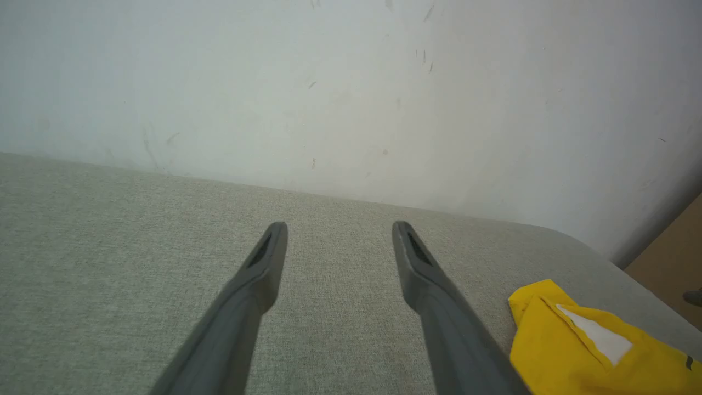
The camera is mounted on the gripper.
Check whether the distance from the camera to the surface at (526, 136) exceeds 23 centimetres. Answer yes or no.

Yes

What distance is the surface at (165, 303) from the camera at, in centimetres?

~16.5 centimetres

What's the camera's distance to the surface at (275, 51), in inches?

~15.0 inches

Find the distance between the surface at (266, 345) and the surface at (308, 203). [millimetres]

~188 millimetres

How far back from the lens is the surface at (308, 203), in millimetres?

~332 millimetres

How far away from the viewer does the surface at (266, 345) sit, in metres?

~0.159 metres

